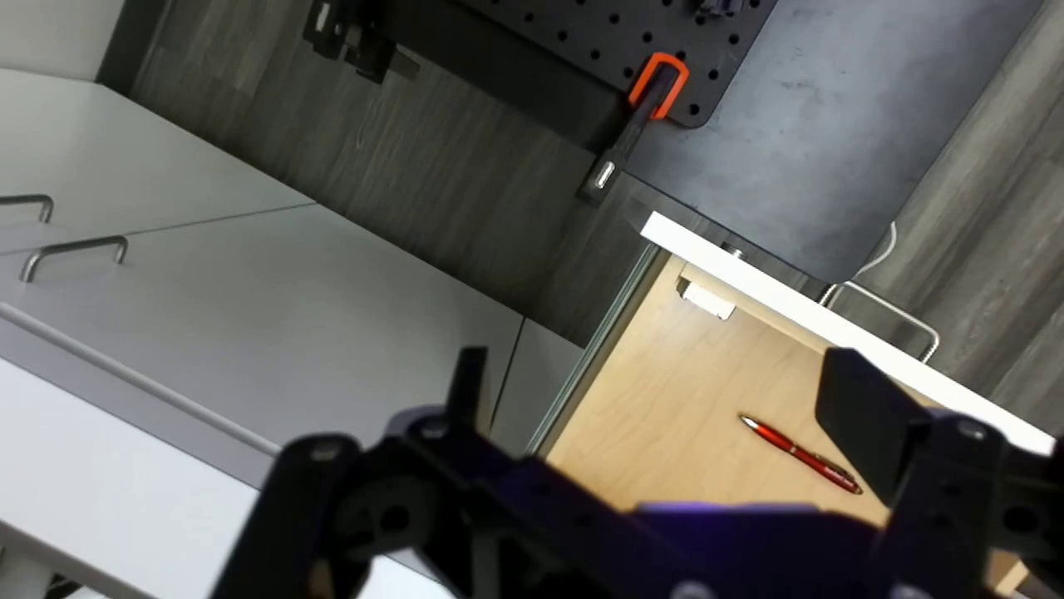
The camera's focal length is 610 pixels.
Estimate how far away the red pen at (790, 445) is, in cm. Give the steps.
Physical span ≈ 13.5 cm
Edges: (740, 414), (862, 490)
Span in pixels = √((862 - 740)² + (490 - 414)²) = 144 px
Distance from the camera = focal length · physical span / span in pixels = 610 · 13.5 / 144 = 57.2 cm
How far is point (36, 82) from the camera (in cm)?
99.5
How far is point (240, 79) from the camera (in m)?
1.241
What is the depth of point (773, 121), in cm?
43.0
